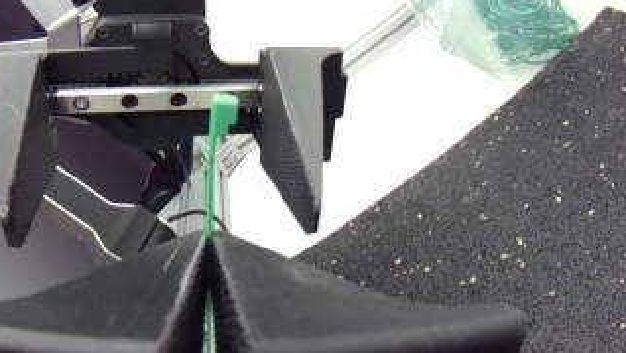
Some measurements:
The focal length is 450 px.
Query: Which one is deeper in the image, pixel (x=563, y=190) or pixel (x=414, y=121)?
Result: pixel (x=414, y=121)
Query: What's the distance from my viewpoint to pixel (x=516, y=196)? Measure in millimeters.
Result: 382 millimetres
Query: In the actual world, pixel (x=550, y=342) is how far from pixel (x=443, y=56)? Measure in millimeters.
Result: 476 millimetres
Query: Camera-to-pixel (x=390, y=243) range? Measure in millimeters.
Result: 441 millimetres
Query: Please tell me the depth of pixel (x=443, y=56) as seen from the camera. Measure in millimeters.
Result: 646 millimetres
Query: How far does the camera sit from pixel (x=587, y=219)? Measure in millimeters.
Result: 316 millimetres
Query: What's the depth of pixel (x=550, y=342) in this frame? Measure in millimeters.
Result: 272 millimetres
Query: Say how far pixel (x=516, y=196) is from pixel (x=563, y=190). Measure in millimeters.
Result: 47 millimetres
